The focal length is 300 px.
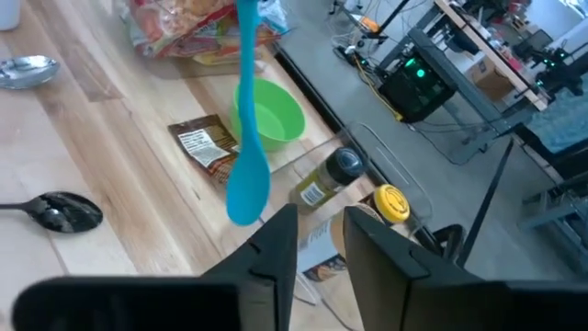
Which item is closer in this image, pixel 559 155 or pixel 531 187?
pixel 531 187

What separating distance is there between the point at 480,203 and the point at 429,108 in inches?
40.39

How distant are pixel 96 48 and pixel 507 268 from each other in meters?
3.009

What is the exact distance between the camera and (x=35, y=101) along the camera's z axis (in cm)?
31.2

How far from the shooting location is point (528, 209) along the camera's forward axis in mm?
3203

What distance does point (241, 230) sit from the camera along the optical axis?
0.359 metres

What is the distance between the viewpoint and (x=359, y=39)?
325.3 centimetres

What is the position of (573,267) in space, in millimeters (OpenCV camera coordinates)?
(2882, 1031, 3057)

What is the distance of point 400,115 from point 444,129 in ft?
2.399

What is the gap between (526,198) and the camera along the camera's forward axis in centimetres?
352.5

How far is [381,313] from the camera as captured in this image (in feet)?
0.235

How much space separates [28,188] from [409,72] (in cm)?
298.2

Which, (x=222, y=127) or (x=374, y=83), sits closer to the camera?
(x=222, y=127)

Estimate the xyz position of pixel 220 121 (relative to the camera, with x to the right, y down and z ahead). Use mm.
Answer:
(-107, -65, 433)

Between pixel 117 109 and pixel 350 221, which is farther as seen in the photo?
pixel 117 109

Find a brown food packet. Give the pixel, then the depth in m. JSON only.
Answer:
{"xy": [204, 147], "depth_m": 0.394}

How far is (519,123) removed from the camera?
8.724 ft

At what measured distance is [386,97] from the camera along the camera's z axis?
2.964m
